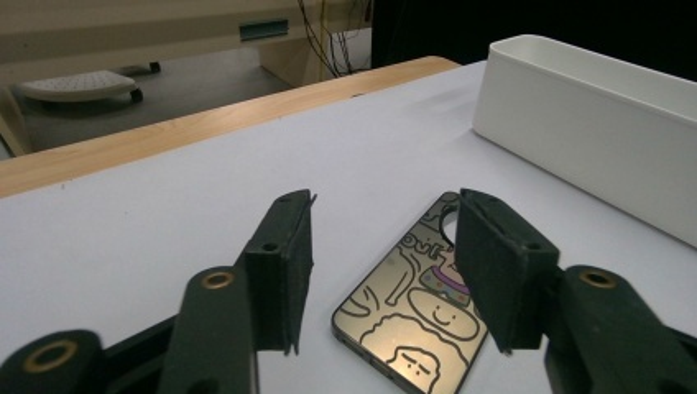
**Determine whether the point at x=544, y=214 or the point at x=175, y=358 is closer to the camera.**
point at x=175, y=358

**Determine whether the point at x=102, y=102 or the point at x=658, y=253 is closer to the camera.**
point at x=658, y=253

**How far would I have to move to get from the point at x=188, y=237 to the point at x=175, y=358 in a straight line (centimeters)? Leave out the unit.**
22.6

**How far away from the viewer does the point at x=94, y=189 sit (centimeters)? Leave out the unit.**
29.0

